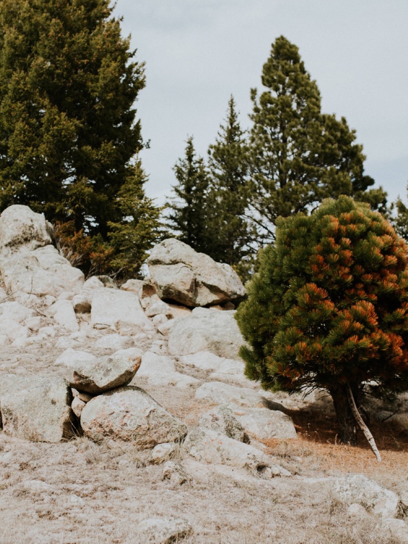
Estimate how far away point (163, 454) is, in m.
5.527
